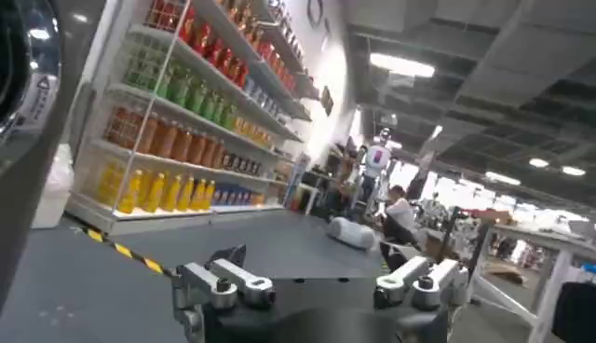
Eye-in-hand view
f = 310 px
Prompt: Find which of the spot at pixel x=68, y=60 and the spot at pixel x=368, y=180 lies farther from the camera.
Response: The spot at pixel x=368, y=180

Prompt: Find which of the spot at pixel x=544, y=46 and the spot at pixel x=161, y=127 lies farther from the camera.
Response: The spot at pixel x=544, y=46

Prompt: Find which of the spot at pixel x=142, y=198 and the spot at pixel x=16, y=195 lies farther from the camera.
Response: The spot at pixel x=142, y=198

Prompt: Estimate the camera's range to the spot at pixel x=124, y=264. In m, please. Roughly is fine.
Response: ~1.3 metres

Prompt: Quick check: how far is the spot at pixel x=368, y=180 from the spot at pixel x=544, y=46, in m? Roughly is fine.
Response: ~2.9 metres

